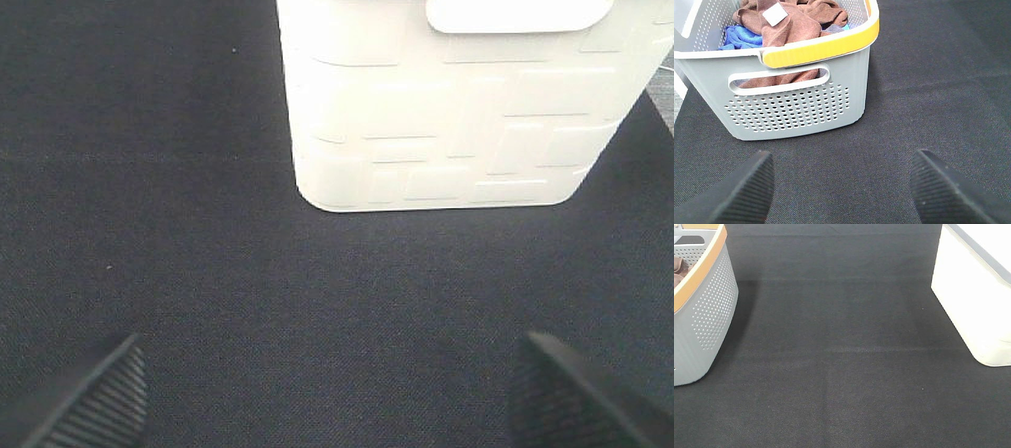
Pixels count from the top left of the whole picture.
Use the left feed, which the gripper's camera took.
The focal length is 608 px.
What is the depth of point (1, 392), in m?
0.326
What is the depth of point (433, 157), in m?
0.369
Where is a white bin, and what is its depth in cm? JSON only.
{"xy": [451, 130], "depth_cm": 35.0}
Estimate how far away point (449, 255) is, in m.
0.397
